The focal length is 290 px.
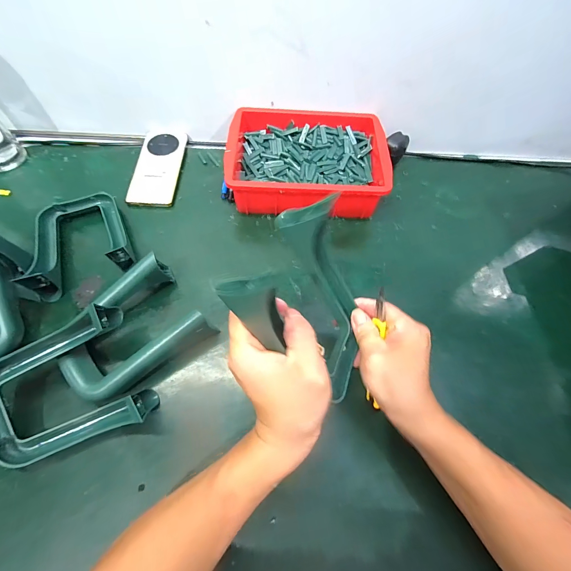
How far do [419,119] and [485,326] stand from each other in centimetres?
37.5

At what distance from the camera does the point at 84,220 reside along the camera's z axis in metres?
0.45

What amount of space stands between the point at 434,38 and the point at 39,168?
697 mm

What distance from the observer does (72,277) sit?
414 millimetres

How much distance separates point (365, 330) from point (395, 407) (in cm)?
7.4

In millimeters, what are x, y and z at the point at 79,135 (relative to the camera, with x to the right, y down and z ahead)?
(-398, -292, 555)

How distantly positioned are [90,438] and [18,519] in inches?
3.37

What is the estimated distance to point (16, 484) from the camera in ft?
1.01

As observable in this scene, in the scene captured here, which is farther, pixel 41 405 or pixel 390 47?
pixel 390 47

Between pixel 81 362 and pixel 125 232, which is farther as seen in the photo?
pixel 125 232

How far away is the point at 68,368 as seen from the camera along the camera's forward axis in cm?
33.5

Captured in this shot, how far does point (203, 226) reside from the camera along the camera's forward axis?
1.534 ft

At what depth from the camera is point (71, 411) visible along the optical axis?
0.35 meters

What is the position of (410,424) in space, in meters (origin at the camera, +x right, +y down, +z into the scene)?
(0.109, 0.120, 0.261)

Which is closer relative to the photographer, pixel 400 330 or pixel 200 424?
pixel 400 330

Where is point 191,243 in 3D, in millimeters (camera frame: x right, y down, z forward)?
(-145, -66, 455)

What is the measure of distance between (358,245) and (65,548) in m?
0.48

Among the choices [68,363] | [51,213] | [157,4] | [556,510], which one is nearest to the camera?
[556,510]

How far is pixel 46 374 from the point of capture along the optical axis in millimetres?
360

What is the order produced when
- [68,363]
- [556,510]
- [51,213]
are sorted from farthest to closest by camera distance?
1. [51,213]
2. [68,363]
3. [556,510]

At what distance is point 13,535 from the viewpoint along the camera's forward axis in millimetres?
295

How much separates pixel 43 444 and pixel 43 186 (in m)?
0.41

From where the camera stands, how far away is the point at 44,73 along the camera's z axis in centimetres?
47.4
